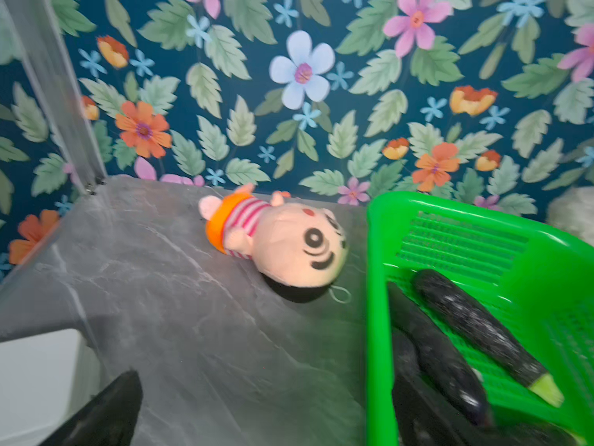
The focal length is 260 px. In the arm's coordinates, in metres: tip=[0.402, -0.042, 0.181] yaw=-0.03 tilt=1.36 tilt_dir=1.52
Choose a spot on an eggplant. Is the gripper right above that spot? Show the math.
Eggplant: at (460, 310)
Where the gripper would land: below the picture
Offset right in the picture: about 0.224 m
Offset up in the picture: about 0.135 m
Picture right, in the arm's axes = (cos(yaw), sin(yaw)) = (cos(-0.03), sin(-0.03)) = (1.000, -0.030)
Picture up, in the arm's axes = (-sin(yaw), cos(yaw)) = (0.030, 1.000)
Move = offset right * picture right + offset up * picture up = 0.224 * (1.000, -0.030) + 0.135 * (0.030, 1.000) = (0.228, 0.128) m
Goal = tip + move = (0.402, -0.042) + (0.228, 0.128) = (0.630, 0.086) m
Distance to move = sqrt(0.228^2 + 0.128^2) = 0.261 m
Lined up (within 0.02 m)? 0.261 >= 0.02, so no
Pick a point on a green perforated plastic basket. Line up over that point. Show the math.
Green perforated plastic basket: at (577, 310)
Where the gripper would land: below the picture
Offset right in the picture: about 0.337 m
Offset up in the picture: about 0.127 m
Picture right, in the arm's axes = (cos(yaw), sin(yaw)) = (cos(-0.03), sin(-0.03)) = (1.000, -0.030)
Picture up, in the arm's axes = (-sin(yaw), cos(yaw)) = (0.030, 1.000)
Move = offset right * picture right + offset up * picture up = 0.337 * (1.000, -0.030) + 0.127 * (0.030, 1.000) = (0.341, 0.117) m
Goal = tip + move = (0.402, -0.042) + (0.341, 0.117) = (0.743, 0.075) m
Distance to move = sqrt(0.341^2 + 0.117^2) = 0.361 m
Lined up already (within 0.02 m)? 0.361 >= 0.02, so no
